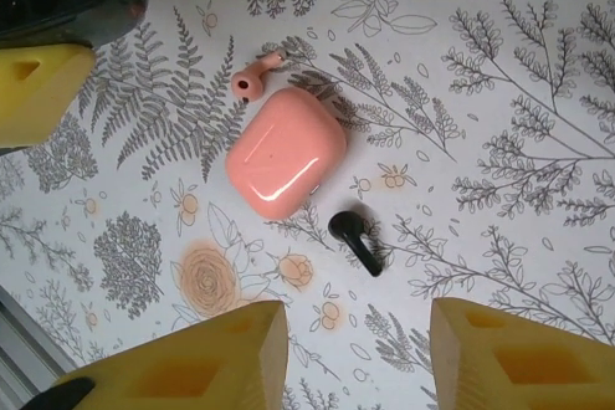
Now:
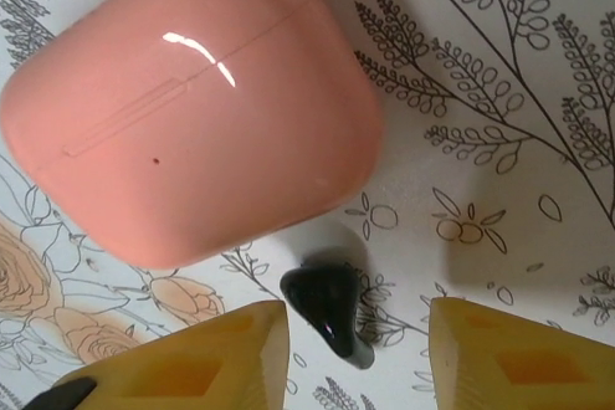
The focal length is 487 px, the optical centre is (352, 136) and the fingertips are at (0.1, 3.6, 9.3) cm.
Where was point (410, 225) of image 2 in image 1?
[375, 185]
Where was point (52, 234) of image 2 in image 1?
[237, 248]
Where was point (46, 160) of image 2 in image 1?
[238, 170]
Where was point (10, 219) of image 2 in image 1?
[221, 245]
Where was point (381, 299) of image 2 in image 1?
[377, 233]
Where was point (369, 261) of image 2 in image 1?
[365, 211]
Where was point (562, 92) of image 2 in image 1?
[404, 107]
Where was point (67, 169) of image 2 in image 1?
[246, 169]
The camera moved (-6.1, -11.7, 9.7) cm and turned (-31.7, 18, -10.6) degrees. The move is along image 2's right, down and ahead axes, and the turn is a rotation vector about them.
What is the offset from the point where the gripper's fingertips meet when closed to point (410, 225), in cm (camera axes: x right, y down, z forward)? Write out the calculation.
Match in image 1: (375, 185)
Lens distortion: small
Corrected for the turn = (375, 185) rotated by (31.7, -18, 10.6) degrees = (227, -118)
Shift in y = -118 - 225 = -343 px
Pixels from centre = -118 - 136 = -254 px
Depth = (focal length · move down - pixels from centre · move ahead) / shift = (487 · (-11.7) - (-254) · 9.7) / (-343) = (-5697.9 - (-2463.8)) / (-343) = -3234.1 / (-343) = 9.4 cm
Right of the camera = (x - centre x) · depth / focal length = (410 - 352) · 9.4 / 487 = 1.1 cm
Down from the camera = (y - centre y) · depth / focal length = (225 - 136) · 9.4 / 487 = 1.7 cm
From the fingertips = (right, down, depth) - fingertips = (1.1, 1.7, 9.4) - (0.1, 3.6, 9.3) = (1.0, -1.9, 0.1) cm
Would closing now pinch that exact spot? maybe
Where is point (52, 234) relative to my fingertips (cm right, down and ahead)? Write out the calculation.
Match in image 1: (237, 248)
Lens distortion: small
Corrected for the turn = (237, 248) rotated by (31.7, -18, 10.6) degrees = (48, -80)
Shift in y = -80 - 234 = -314 px
Pixels from centre = -80 - 136 = -216 px
Depth = (focal length · move down - pixels from centre · move ahead) / shift = (487 · (-11.7) - (-216) · 9.7) / (-314) = (-5697.9 - (-2095.2)) / (-314) = -3602.7 / (-314) = 11.5 cm
Right of the camera = (x - centre x) · depth / focal length = (52 - 352) · 11.5 / 487 = -7.1 cm
Down from the camera = (y - centre y) · depth / focal length = (234 - 136) · 11.5 / 487 = 2.3 cm
From the fingertips = (right, down, depth) - fingertips = (-7.1, 2.3, 11.5) - (0.1, 3.6, 9.3) = (-7.2, -1.3, 2.2) cm
Would closing now pinch that exact spot? no
